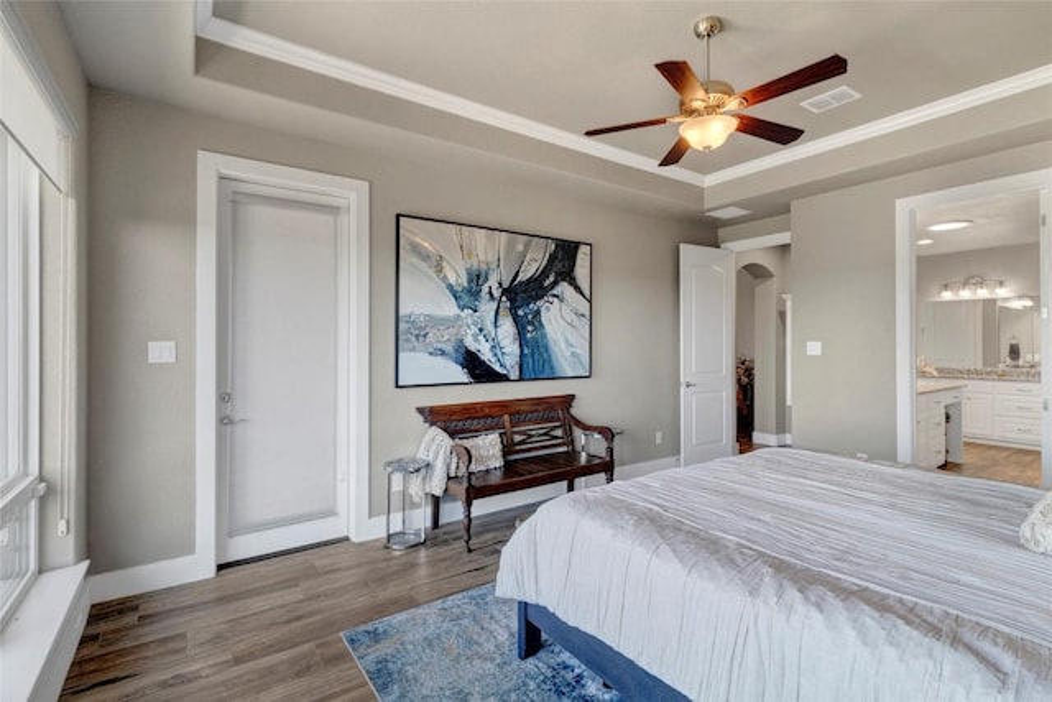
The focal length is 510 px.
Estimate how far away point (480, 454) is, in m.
3.493
